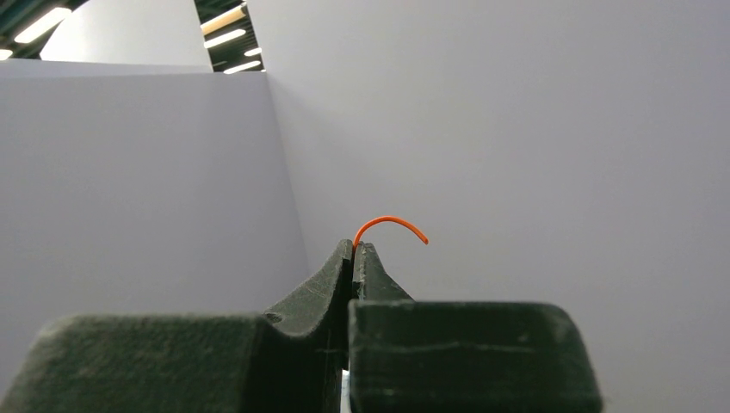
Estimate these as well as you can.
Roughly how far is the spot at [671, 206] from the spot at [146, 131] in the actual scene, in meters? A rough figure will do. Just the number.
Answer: 0.93
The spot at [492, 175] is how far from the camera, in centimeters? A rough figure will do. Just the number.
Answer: 68
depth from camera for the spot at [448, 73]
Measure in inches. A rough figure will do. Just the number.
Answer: 27
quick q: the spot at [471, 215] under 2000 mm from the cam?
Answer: yep
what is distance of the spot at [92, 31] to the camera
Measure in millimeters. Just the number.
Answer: 1296
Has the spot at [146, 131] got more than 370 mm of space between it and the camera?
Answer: yep
